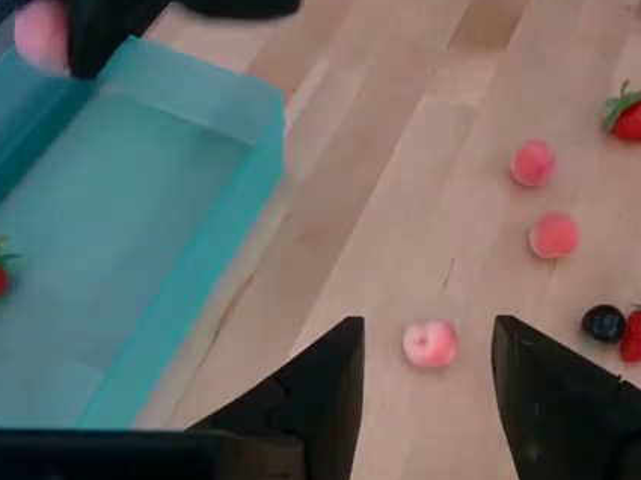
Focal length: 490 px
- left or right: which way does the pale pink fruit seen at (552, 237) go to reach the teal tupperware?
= left
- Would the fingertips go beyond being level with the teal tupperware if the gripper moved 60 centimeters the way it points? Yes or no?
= Yes.
